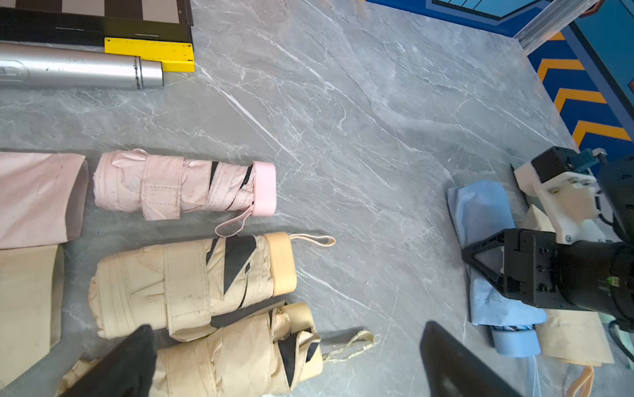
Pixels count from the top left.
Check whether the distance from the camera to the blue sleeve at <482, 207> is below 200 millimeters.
no

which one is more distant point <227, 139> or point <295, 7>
point <295, 7>

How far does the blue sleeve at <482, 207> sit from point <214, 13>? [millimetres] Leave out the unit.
434

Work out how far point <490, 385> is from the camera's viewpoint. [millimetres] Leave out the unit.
73

